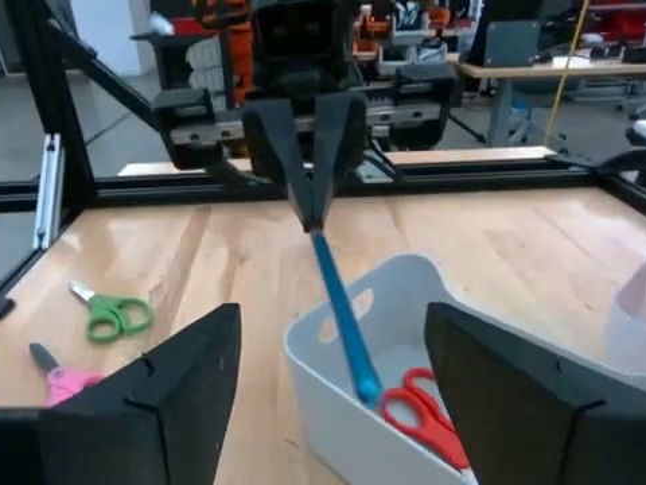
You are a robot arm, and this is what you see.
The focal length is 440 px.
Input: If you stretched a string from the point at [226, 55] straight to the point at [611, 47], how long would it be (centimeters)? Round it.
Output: distance from the point at [226, 55] to the point at [611, 47] is roughly 189 centimeters
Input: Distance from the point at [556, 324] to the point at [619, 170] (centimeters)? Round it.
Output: Measured point to point, the point at [619, 170] and the point at [556, 324] are 35 centimeters apart.
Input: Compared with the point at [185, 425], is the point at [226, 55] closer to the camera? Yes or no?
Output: no
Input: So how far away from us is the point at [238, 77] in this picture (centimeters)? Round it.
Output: The distance from the camera to the point at [238, 77] is 237 centimeters.
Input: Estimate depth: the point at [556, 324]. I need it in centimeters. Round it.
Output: From the look of it, the point at [556, 324] is 38 centimeters from the camera.
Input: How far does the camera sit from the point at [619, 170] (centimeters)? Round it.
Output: Looking through the camera, the point at [619, 170] is about 62 centimeters away.
